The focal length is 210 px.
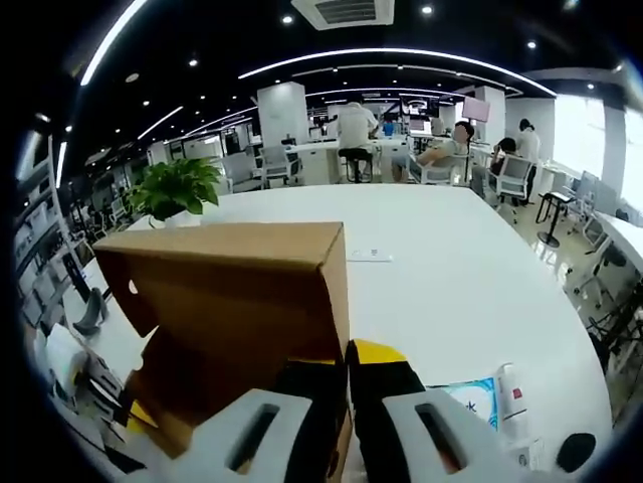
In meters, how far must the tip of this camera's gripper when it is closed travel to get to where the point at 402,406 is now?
0.07

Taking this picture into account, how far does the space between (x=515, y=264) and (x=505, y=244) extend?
0.320 feet

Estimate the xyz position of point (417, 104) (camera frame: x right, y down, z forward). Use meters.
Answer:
(1.181, -2.109, 2.488)

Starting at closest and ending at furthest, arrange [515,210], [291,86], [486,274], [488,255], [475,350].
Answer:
[475,350] < [486,274] < [488,255] < [515,210] < [291,86]

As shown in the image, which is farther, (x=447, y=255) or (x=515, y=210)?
(x=515, y=210)

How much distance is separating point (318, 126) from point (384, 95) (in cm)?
186.6

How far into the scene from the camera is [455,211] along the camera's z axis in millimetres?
662

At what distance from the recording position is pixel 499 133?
2.95 meters

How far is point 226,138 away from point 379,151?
443.9 centimetres

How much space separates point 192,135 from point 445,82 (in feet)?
23.05

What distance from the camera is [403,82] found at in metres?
4.04

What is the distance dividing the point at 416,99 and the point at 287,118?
3.18 meters

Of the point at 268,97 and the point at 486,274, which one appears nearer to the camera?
the point at 486,274

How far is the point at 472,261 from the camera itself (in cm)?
43.1

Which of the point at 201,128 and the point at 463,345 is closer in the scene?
the point at 463,345

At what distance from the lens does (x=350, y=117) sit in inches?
84.76

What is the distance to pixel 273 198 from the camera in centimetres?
92.9

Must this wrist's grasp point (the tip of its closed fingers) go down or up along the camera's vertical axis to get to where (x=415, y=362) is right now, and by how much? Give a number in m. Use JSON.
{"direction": "down", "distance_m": 0.112}

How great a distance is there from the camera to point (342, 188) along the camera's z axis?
949 millimetres

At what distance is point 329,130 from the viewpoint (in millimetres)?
4568

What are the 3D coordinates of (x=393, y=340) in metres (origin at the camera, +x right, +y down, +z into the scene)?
(0.085, 0.146, 0.296)

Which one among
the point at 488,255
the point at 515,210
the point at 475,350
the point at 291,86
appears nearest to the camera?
the point at 475,350

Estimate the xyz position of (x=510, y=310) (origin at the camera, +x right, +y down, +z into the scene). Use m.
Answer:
(0.329, 0.123, 0.291)

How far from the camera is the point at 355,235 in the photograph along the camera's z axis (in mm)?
572

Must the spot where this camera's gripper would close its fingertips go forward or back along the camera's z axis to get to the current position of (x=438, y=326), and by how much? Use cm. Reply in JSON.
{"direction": "forward", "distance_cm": 17.5}

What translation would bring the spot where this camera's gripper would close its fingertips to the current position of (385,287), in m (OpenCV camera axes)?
(0.080, 0.024, 0.269)

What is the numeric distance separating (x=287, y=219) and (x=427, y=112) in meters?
3.05
